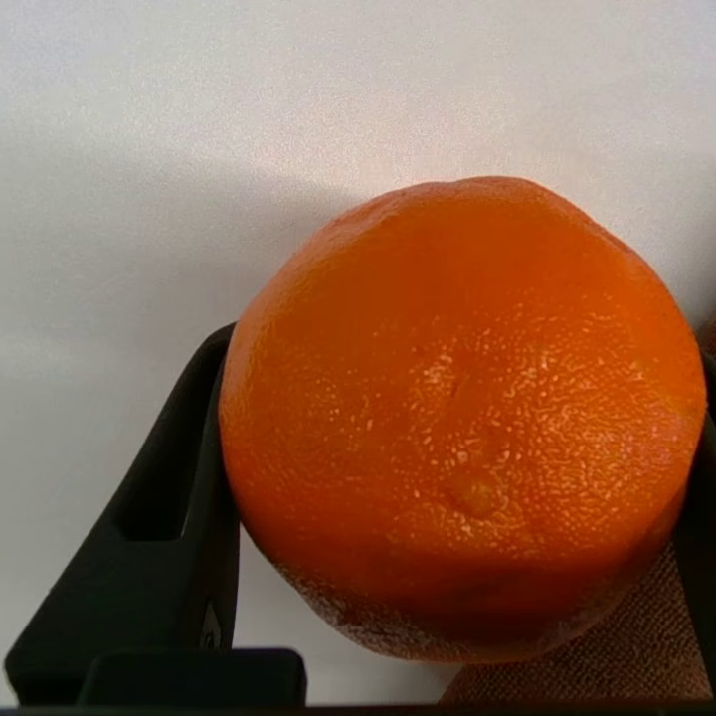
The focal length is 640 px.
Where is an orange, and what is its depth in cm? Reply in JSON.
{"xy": [464, 389], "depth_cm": 7.3}
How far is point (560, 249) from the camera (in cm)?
8.0
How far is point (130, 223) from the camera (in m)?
0.13
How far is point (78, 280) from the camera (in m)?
0.13
